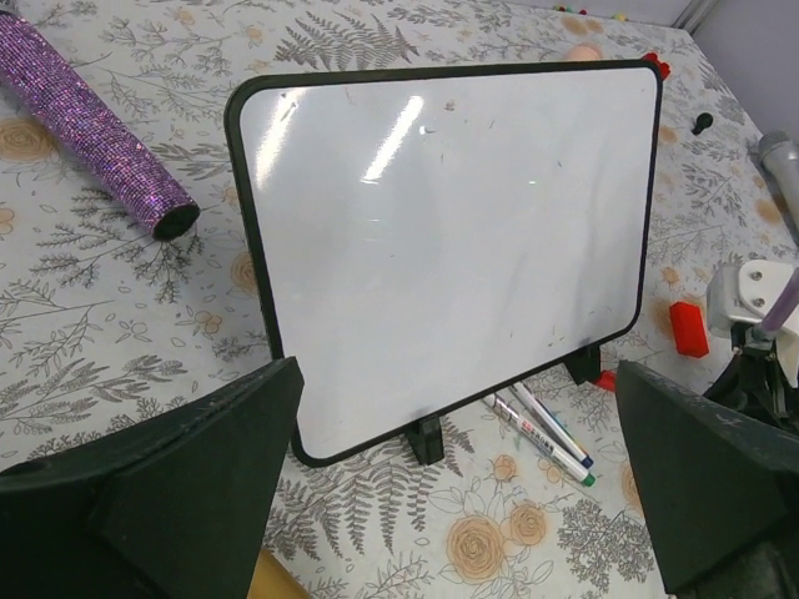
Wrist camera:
**in the image, relative to the purple glitter microphone, is the small orange-red block at pixel column 687, row 318 left or right?**
right

**The small orange-red block at pixel column 687, row 318 is the goal: which vertical direction on screen gets the purple glitter microphone there?**
down

**Hey, if I nudge the gripper 500 millimeters forward, are the fingertips going to end up past the small orange-red block at pixel column 687, row 318? Return a boolean.**
true

